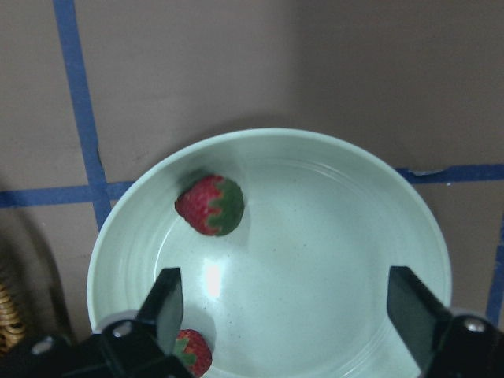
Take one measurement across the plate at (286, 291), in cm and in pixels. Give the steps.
Actual size ≈ 18.2 cm
Edge pixels: (93, 253), (446, 253)
Size in pixels = 446 − 93 = 353 px
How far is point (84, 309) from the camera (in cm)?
22.7
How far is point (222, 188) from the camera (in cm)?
17.8
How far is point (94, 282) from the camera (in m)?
0.194
